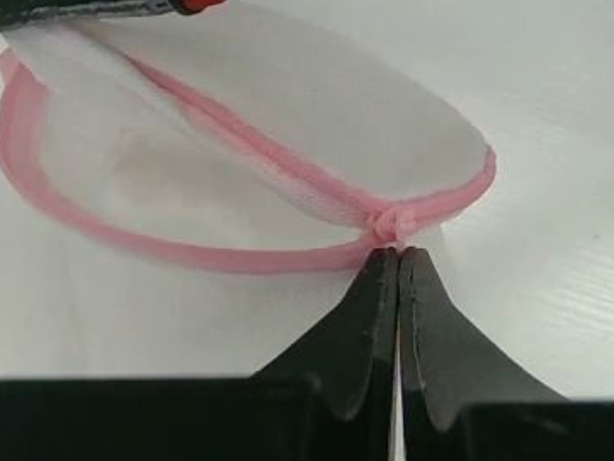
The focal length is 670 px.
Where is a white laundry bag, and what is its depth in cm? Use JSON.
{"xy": [320, 138], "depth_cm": 36.4}
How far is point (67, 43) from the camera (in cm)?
17.6
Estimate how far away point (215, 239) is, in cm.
34.0
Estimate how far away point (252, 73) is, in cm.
37.3
